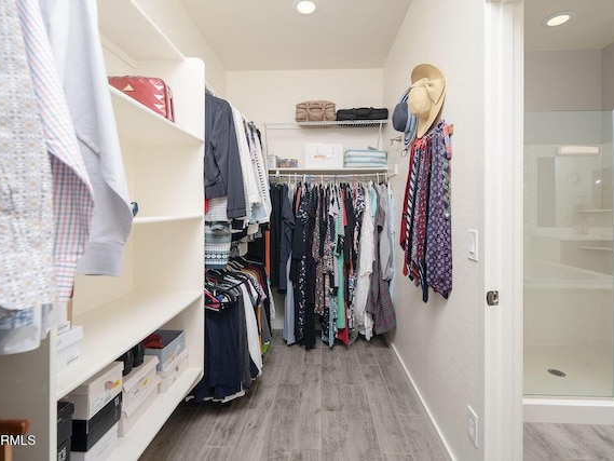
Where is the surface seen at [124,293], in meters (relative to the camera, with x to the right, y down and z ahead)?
(-0.92, 0.31, 1.40)

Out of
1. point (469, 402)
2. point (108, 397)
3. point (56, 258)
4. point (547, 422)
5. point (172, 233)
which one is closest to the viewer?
point (56, 258)

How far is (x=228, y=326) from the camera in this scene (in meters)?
1.56

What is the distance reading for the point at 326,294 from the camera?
7.82 ft

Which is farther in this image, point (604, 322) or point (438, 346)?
point (604, 322)

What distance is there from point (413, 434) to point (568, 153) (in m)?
2.40

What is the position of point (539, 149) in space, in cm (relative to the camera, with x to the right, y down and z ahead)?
(184, -64, 228)

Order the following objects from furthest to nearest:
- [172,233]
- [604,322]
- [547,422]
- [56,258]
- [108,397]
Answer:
[604,322]
[547,422]
[172,233]
[108,397]
[56,258]

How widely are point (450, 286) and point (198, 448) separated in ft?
4.82

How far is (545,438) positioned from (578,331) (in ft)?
4.02

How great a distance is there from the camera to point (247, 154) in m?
1.71

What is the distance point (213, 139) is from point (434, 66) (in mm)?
1223

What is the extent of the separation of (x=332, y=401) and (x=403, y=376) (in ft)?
1.92

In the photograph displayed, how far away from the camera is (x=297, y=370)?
2.12 metres

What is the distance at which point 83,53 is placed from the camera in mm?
594

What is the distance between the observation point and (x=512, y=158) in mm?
1042

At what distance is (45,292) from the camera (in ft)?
1.28

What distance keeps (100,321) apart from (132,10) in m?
1.16

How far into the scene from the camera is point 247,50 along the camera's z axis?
96.8 inches

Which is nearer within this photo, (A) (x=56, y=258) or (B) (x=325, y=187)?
(A) (x=56, y=258)

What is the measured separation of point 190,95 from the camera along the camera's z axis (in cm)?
137

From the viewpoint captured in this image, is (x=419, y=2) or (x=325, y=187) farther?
(x=325, y=187)

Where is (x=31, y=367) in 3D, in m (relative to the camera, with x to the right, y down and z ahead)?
(-0.62, 0.31, 0.62)
